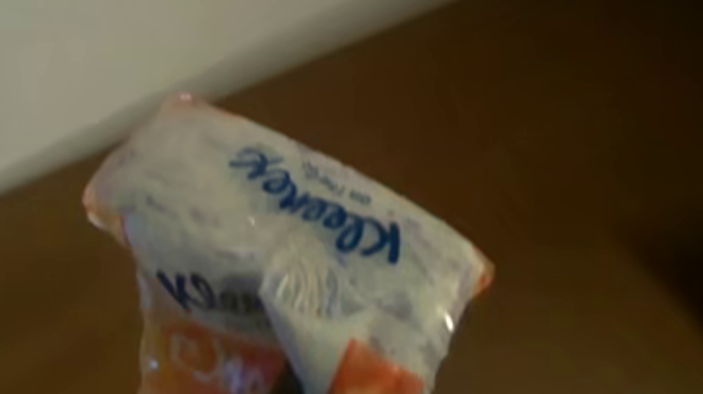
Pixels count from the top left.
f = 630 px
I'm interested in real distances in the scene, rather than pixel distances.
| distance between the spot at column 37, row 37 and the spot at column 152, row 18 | 0.060 meters. |
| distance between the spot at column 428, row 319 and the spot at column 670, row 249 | 0.376 meters. |
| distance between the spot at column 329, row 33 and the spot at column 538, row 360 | 0.243 meters. |
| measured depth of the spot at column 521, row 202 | 0.399 meters. |
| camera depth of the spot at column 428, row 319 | 0.080 meters. |
